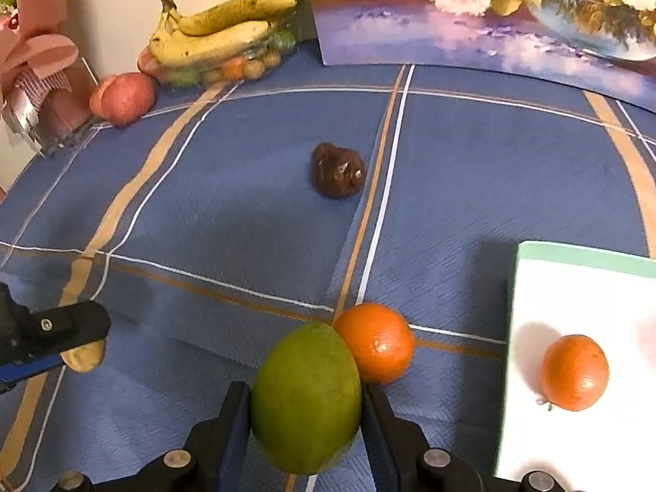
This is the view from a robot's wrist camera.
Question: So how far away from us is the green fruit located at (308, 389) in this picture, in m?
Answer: 0.101 metres

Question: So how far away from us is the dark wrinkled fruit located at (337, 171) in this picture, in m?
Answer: 0.204 metres

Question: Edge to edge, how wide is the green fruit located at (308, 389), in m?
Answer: 0.034 metres

